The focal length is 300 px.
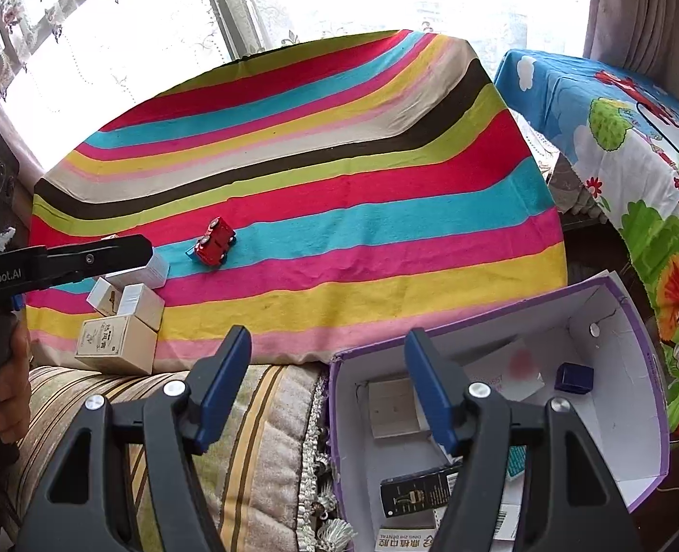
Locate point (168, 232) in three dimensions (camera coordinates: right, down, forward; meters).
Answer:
(-0.257, -0.061, 0.390)

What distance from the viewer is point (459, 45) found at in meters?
0.298

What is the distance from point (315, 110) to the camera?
1.653 ft

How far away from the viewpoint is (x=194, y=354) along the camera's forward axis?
0.871 ft

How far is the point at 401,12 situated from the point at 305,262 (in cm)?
59.4

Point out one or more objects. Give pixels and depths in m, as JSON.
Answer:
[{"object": "printed carton", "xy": [115, 343], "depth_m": 0.227}, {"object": "desk", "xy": [372, 261], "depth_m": 0.291}]

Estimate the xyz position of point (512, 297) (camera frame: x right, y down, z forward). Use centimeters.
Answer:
(15.8, 2.3, 23.9)

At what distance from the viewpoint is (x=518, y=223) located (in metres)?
0.280

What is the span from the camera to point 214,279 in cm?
31.8

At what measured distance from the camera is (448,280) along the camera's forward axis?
26.4 centimetres

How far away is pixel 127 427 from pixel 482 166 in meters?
0.400

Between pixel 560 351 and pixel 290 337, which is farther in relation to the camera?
pixel 560 351

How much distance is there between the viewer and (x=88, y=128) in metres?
0.518

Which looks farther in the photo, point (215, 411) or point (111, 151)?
point (111, 151)

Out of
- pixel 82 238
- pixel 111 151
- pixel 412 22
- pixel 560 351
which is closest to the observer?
pixel 560 351

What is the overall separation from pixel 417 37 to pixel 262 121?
35.4 centimetres

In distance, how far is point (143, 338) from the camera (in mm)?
259

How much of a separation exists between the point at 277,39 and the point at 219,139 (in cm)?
27.3
